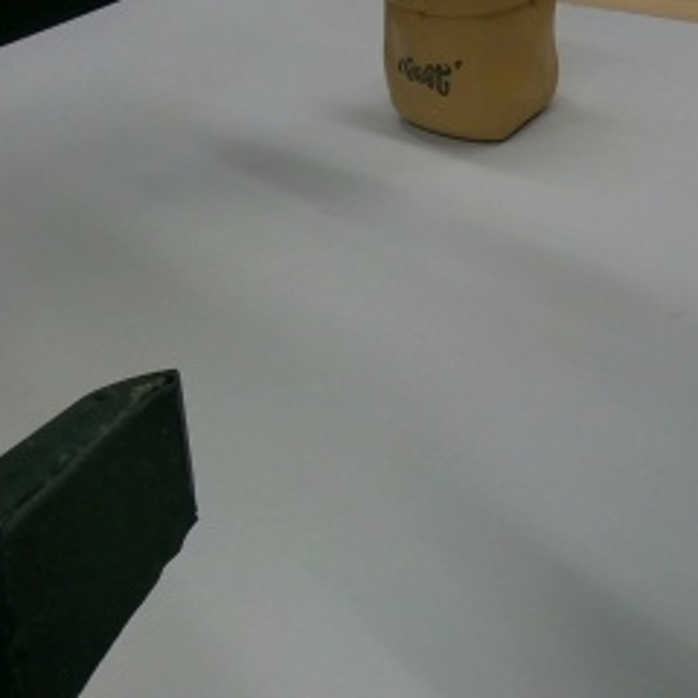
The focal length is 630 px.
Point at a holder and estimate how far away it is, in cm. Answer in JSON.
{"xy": [472, 68], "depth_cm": 27.3}
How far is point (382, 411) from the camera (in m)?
0.193
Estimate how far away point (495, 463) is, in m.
0.174
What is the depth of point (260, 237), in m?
0.271
